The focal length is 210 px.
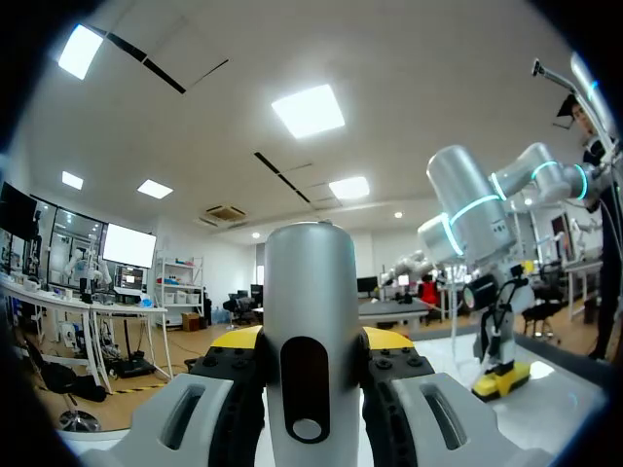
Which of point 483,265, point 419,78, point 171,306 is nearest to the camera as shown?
point 483,265

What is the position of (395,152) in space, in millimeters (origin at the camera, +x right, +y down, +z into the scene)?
(1081, -1208, 2482)

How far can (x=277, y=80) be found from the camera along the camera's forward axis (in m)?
1.41

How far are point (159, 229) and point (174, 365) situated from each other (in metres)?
3.40

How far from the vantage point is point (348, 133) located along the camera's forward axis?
7.143ft

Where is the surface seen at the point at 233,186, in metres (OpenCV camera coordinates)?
(-1.392, -0.912, 3.170)

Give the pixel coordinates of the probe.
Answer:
(311, 283)

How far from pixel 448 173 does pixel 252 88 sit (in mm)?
1946

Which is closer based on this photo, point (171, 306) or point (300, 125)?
point (300, 125)

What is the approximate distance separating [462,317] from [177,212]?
6.69m

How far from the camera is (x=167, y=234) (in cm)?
397.9

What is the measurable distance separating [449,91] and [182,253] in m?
5.78

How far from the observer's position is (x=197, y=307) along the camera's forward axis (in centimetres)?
419.3

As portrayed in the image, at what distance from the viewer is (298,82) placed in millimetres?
1460

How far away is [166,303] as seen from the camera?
130.94 inches

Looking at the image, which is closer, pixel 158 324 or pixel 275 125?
pixel 275 125

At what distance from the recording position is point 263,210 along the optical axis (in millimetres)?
4238

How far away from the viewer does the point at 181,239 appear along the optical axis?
430.7cm
